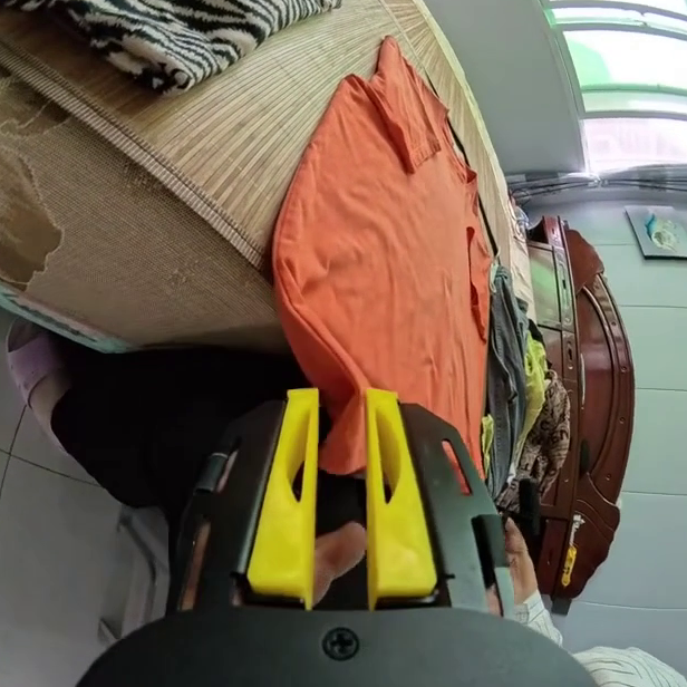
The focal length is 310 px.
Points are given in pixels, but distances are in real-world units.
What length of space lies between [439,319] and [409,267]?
117 millimetres

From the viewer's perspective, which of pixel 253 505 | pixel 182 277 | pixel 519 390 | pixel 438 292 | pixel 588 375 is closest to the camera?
pixel 253 505

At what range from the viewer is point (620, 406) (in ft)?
4.088

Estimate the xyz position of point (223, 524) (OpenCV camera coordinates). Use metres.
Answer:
(-0.029, 0.042, 0.064)

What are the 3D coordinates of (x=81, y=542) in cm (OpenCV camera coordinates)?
(-54.8, 38.0, 42.1)

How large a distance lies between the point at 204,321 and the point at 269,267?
0.064 m

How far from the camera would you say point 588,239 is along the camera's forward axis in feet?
6.330

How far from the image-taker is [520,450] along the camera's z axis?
79.8cm

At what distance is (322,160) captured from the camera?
255mm

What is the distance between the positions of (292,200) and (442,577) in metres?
0.228

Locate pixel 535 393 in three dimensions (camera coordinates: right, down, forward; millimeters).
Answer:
(545, 121, 789)

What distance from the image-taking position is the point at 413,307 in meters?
0.386

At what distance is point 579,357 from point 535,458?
3.166 ft

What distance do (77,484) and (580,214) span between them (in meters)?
3.222

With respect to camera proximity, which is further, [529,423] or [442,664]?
[529,423]

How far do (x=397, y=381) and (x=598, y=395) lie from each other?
1.669 meters

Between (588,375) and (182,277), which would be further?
(588,375)

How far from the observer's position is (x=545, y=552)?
1.011 meters

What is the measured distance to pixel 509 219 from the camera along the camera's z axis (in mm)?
1597

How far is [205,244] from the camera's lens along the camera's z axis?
6.89 inches

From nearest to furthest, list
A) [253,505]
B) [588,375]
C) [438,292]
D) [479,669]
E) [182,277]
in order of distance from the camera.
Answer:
[479,669], [253,505], [182,277], [438,292], [588,375]

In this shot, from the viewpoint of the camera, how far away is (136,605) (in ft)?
1.405
